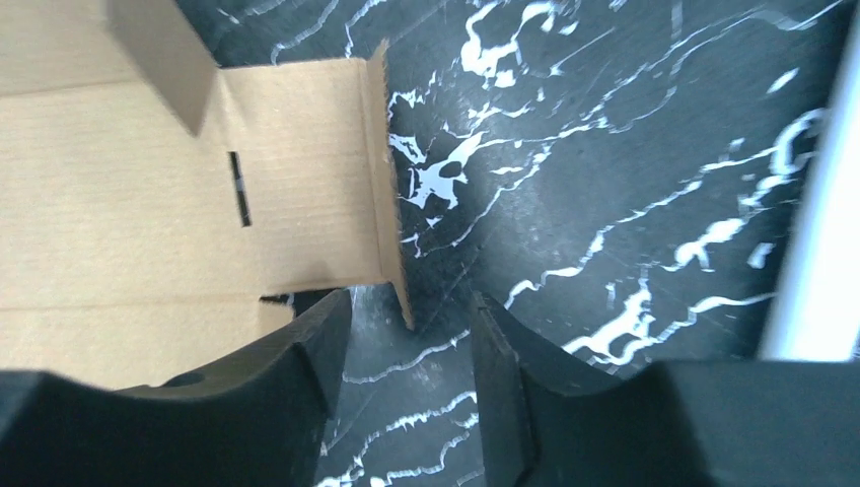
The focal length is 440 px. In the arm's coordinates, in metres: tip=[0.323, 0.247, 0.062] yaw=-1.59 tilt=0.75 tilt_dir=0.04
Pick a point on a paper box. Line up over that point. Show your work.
Paper box: at (198, 192)
Going straight down, the gripper lands at: (416, 275)
Gap right in the picture ~ -0.087 m
Gap up in the picture ~ 0.036 m
Picture right, in the arm's axes = (cos(yaw), sin(yaw)) = (cos(-1.59), sin(-1.59)) = (-0.019, -1.000)
Picture up, in the arm's axes = (-sin(yaw), cos(yaw)) = (1.000, -0.019)
Move = gap right * picture right + gap up * picture up = -0.087 * (-0.019, -1.000) + 0.036 * (1.000, -0.019) = (0.038, 0.086) m
New position = tip + move = (0.323, 0.247) + (0.038, 0.086) = (0.361, 0.333) m
Distance to move = sqrt(0.038**2 + 0.086**2) = 0.094 m
Already lined up (within 0.02 m)? 0.094 >= 0.02, so no
